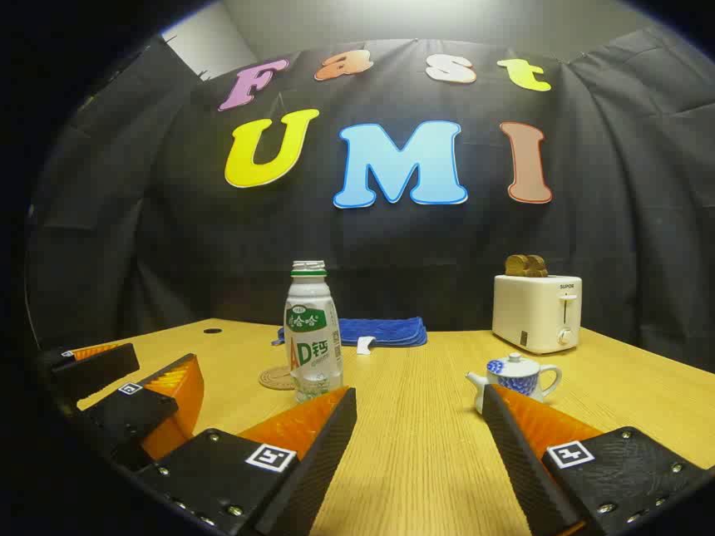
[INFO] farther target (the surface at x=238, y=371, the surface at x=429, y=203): surface at x=429, y=203
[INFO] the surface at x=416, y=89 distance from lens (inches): 28.2
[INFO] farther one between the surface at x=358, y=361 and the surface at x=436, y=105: surface at x=436, y=105
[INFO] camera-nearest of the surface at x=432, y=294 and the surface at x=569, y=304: surface at x=569, y=304
